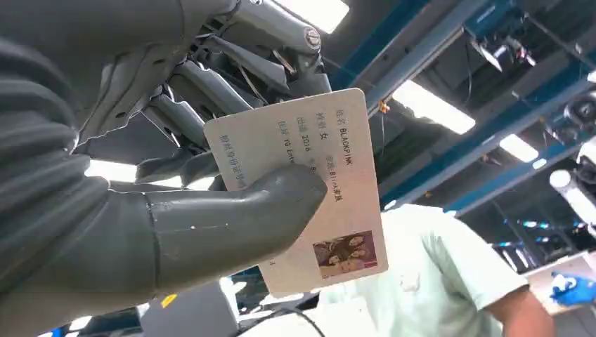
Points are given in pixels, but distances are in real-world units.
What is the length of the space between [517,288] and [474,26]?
155.5 cm

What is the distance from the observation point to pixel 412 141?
3.334 m

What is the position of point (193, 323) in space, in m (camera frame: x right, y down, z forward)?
(-0.186, 0.252, 0.503)

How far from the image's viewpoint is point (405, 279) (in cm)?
70.7

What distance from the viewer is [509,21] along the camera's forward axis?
1614mm

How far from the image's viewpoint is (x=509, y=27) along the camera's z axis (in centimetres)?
162.5

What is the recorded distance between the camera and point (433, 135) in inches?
127.68

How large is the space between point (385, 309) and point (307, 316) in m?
0.379

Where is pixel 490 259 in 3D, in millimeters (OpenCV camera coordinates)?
(394, 183, 634)

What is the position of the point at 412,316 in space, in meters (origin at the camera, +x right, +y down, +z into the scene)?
(0.242, 0.323, 0.673)

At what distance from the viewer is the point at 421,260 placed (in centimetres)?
70.4

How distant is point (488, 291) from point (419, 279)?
13.8 centimetres

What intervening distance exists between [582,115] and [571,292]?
1.025 metres

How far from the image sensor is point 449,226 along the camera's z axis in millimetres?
699

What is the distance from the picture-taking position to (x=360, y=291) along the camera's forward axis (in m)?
0.776

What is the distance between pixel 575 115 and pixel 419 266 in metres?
1.439

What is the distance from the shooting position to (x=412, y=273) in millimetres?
702
